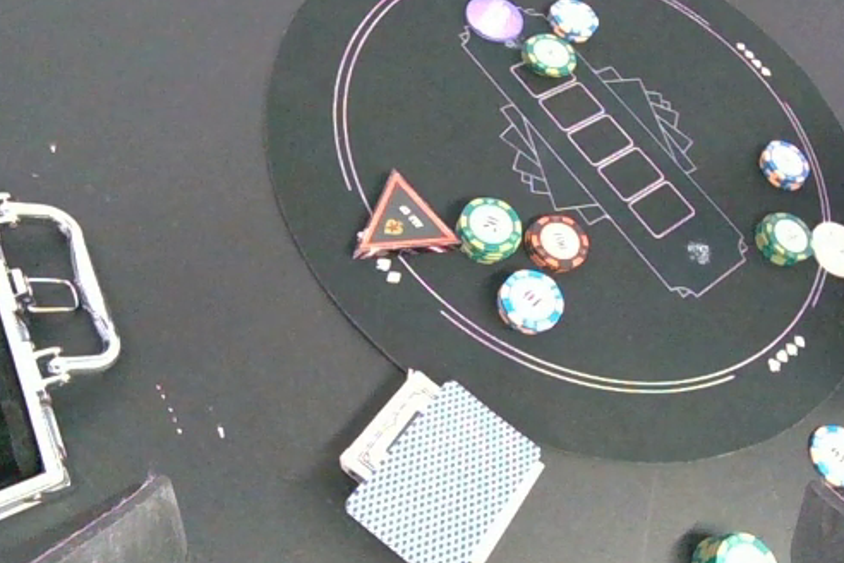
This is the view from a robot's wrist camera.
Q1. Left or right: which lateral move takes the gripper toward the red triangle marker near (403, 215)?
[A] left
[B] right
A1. A

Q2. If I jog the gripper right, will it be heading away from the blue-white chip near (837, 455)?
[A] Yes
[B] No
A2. B

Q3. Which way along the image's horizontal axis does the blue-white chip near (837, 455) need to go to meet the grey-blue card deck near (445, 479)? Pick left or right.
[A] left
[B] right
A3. A

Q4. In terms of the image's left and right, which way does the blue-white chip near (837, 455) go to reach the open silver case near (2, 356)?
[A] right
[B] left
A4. B

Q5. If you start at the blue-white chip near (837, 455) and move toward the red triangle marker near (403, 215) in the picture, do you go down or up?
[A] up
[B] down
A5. A

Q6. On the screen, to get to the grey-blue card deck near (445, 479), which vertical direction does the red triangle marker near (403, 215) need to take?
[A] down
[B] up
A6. A

